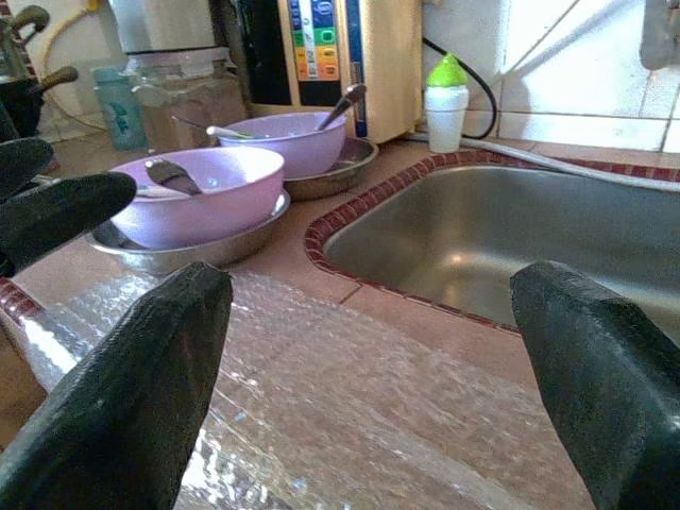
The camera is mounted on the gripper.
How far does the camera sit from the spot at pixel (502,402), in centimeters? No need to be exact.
Roughly 19 centimeters from the viewpoint.

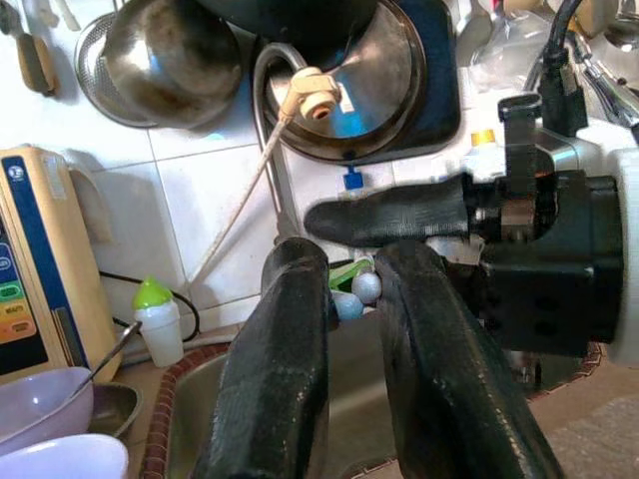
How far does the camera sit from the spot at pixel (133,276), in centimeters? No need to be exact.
Roughly 60 centimeters from the viewpoint.

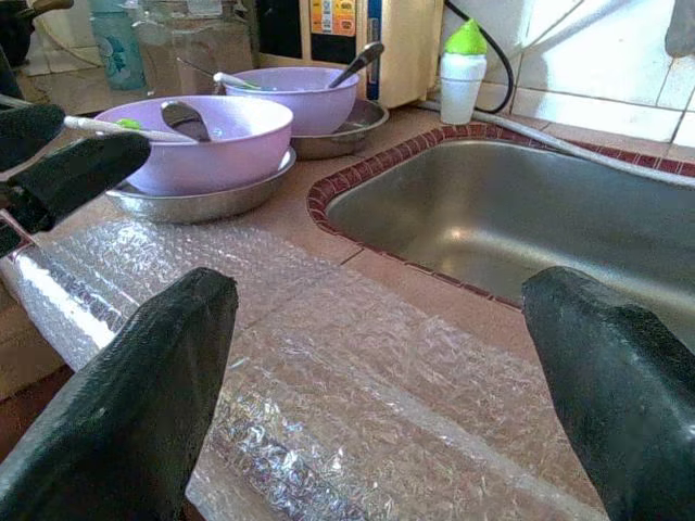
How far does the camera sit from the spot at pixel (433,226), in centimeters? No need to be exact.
Roughly 57 centimeters from the viewpoint.

